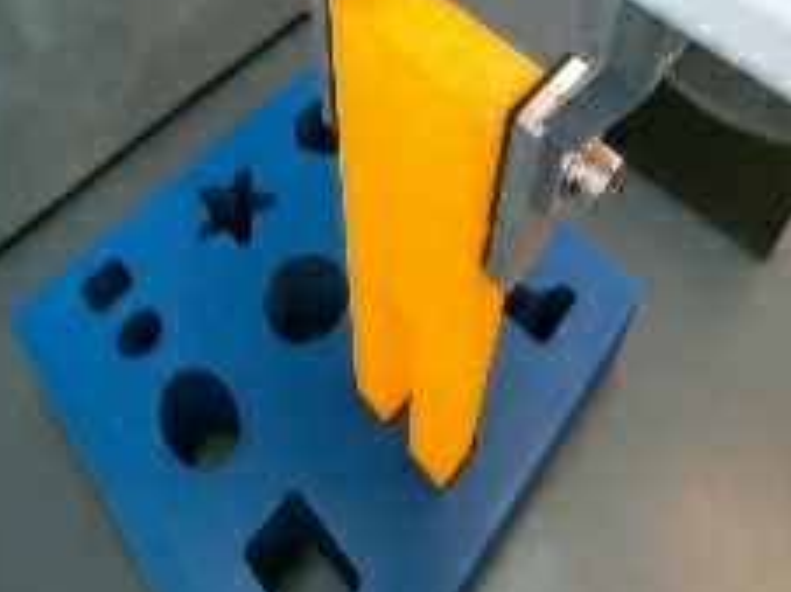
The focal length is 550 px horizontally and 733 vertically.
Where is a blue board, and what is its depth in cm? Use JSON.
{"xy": [211, 327], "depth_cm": 26.6}
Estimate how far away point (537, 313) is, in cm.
28.2
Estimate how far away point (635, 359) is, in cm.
30.8
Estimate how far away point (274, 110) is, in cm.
34.0
